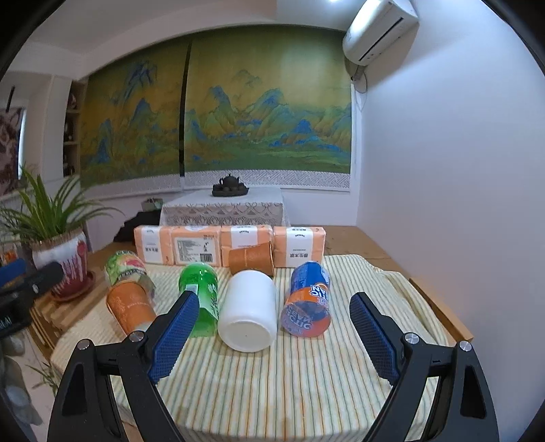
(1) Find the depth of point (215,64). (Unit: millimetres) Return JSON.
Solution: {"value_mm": 1466}
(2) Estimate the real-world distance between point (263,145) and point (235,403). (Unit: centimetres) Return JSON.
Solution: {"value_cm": 174.3}
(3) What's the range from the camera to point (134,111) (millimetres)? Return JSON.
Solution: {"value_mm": 1545}
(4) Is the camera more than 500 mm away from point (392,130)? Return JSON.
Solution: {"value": true}
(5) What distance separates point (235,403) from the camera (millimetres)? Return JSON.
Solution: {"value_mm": 153}
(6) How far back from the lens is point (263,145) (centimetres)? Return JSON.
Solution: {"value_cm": 169.1}
